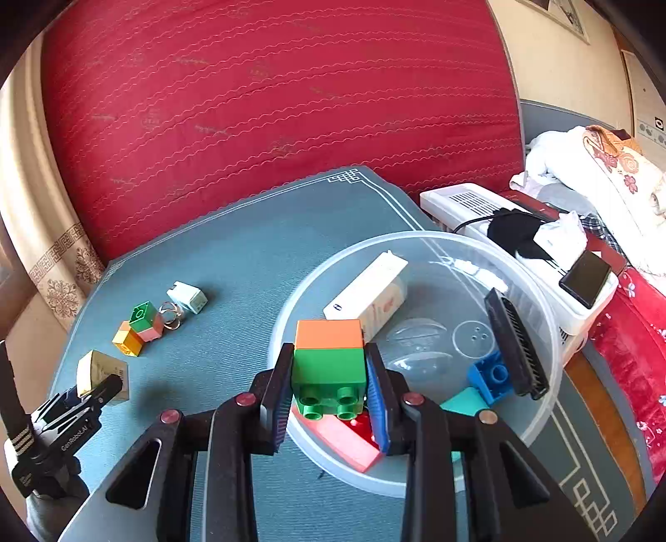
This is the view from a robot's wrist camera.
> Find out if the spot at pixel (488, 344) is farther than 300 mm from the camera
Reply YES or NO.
NO
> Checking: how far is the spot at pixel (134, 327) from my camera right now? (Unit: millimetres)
253 mm.
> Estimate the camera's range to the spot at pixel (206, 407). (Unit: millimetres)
It's 195 mm away.
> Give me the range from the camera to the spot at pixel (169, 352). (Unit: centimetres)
25.6 cm.
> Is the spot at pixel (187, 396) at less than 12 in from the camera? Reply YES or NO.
YES
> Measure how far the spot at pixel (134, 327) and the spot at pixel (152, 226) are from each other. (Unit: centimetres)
Approximately 49.2 cm.
